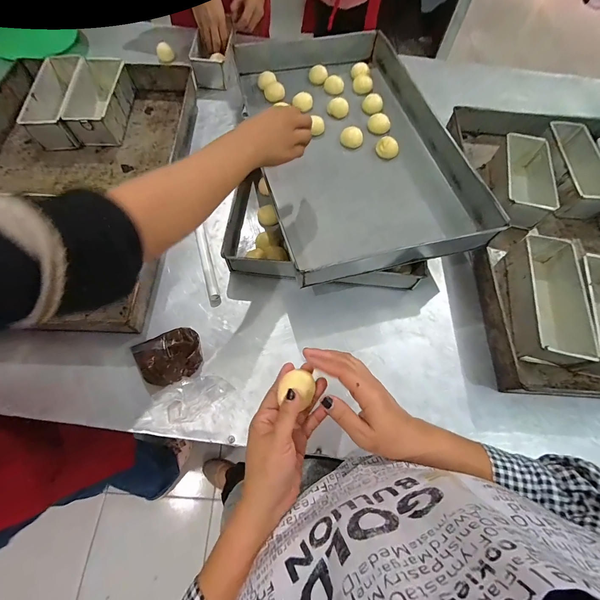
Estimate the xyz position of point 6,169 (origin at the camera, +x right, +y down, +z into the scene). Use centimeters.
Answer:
(-64.8, -28.8, 66.8)

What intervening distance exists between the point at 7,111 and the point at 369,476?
1.039 meters

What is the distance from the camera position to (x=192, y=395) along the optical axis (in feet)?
1.557

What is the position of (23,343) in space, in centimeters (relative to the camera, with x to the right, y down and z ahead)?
(-46.8, 7.3, 51.3)

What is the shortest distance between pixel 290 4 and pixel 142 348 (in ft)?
7.533

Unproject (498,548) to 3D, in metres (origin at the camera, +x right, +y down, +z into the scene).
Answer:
(0.094, 0.117, 0.143)

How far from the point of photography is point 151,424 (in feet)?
1.516

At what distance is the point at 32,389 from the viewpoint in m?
0.485

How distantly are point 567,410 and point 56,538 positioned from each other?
1547 mm

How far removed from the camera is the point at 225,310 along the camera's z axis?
54.7 centimetres

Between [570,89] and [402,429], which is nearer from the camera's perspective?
[402,429]

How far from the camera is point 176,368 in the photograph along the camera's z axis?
45.6 centimetres

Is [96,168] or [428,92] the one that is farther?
[428,92]

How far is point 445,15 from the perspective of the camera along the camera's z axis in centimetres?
196.7

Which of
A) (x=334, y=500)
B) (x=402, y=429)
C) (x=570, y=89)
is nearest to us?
(x=334, y=500)

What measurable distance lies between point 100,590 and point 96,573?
2.26 inches

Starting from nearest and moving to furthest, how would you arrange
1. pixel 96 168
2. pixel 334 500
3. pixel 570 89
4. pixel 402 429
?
pixel 334 500 < pixel 402 429 < pixel 96 168 < pixel 570 89

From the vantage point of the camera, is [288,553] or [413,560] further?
[288,553]

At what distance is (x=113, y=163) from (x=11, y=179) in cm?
21.3

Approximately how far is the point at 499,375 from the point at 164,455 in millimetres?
1079

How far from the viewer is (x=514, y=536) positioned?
0.151 meters

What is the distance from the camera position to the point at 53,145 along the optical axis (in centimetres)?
69.8

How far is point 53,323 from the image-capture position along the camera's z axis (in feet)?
1.689
